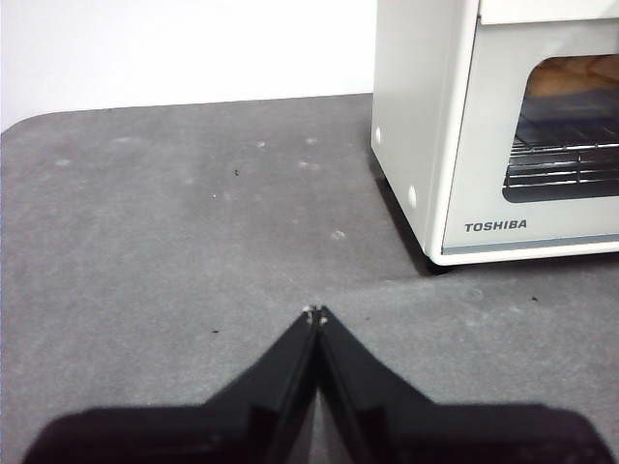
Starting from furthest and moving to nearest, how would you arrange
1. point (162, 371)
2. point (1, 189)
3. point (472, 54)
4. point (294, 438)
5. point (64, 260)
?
point (1, 189)
point (64, 260)
point (162, 371)
point (472, 54)
point (294, 438)

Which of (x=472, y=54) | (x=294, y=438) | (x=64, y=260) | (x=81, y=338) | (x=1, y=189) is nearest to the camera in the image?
(x=294, y=438)

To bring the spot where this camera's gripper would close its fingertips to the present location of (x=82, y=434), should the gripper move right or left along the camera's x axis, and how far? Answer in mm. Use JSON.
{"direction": "left", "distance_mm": 29}

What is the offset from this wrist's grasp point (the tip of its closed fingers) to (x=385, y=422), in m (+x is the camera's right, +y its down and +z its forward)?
(0.007, -0.006, -0.069)

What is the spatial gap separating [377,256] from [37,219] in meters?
0.32

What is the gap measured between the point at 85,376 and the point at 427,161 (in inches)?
9.57

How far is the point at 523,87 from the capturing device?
0.763 ft

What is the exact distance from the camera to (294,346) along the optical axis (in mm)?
101

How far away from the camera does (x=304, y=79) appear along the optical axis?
72.0 cm

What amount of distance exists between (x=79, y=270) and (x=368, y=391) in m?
0.33

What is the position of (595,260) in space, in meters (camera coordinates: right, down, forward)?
(0.213, 0.021, 0.339)

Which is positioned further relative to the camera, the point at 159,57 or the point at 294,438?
the point at 159,57

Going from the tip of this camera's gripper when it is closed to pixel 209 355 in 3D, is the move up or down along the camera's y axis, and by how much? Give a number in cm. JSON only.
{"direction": "down", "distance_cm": 4.5}

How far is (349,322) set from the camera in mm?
291

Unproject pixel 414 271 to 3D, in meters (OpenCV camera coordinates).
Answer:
(0.074, 0.029, 0.334)

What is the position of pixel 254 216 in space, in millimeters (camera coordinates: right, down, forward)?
(-58, -16, 410)

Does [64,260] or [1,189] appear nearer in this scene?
[64,260]

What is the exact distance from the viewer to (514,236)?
291 millimetres

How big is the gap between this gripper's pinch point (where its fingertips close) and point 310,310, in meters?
0.009

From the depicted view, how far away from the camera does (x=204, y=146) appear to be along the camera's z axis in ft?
1.83

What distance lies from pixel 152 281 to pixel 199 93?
471 millimetres

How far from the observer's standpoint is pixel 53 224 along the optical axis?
1.329 feet

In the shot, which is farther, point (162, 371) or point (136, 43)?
point (136, 43)

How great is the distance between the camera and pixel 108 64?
673 millimetres

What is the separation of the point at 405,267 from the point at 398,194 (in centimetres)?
6.3

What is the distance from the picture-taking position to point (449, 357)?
264 millimetres

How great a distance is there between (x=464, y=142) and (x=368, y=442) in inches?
8.50
